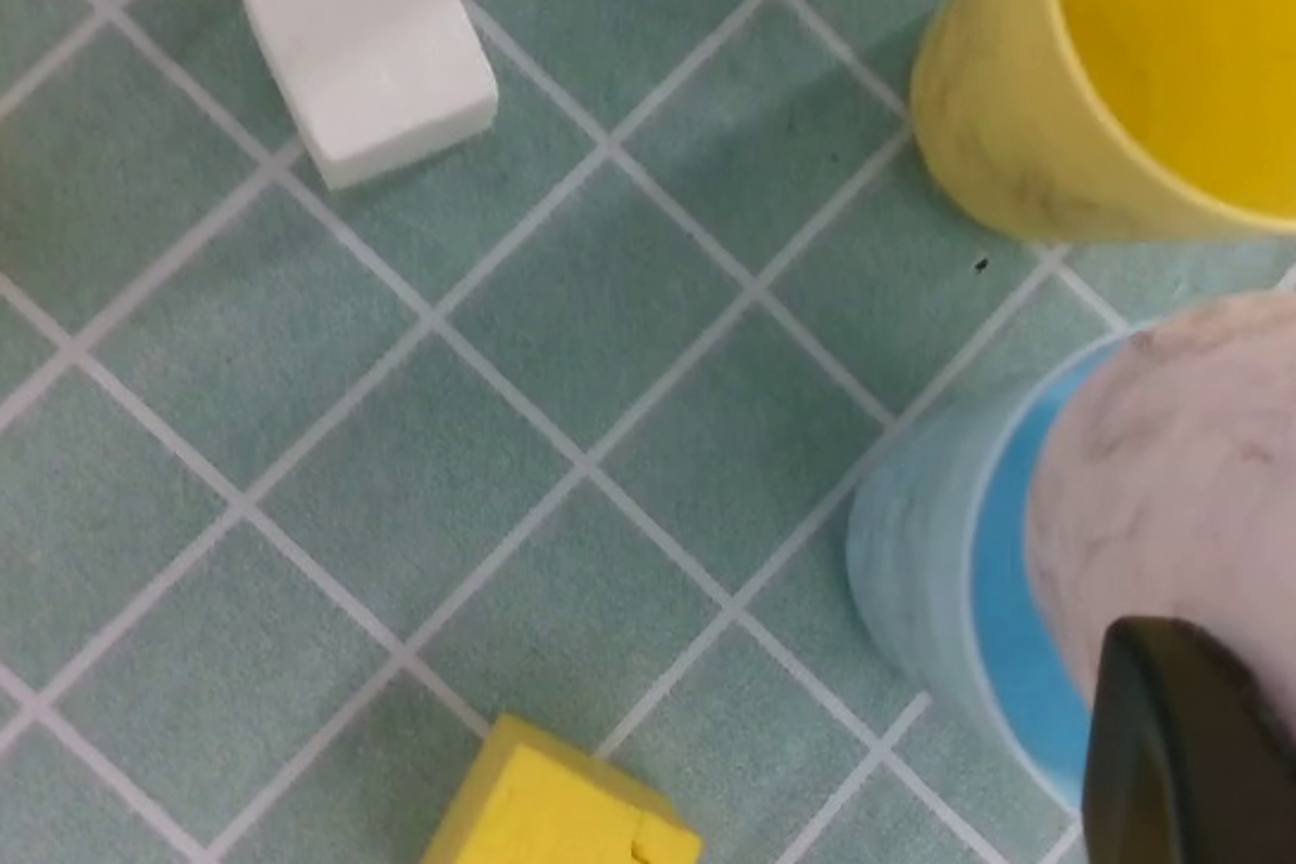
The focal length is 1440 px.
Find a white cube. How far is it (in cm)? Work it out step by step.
Location: (370, 48)
Endpoints: (280, 90), (466, 10)
Size in pixels = sqrt((466 - 280)^2 + (90 - 10)^2) = 202 px
Actual size ≈ 3.5 cm
Depth = focal length * actual size / size in pixels = 1440 * 3.5 / 202 = 25.0 cm
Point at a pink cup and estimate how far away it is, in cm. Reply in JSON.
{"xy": [1263, 491], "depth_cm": 10.7}
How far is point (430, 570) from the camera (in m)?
0.28
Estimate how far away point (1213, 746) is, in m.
0.09
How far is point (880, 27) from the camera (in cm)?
30.8
